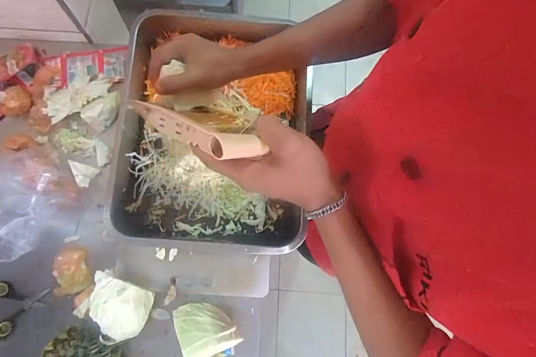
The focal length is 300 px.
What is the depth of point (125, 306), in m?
0.482
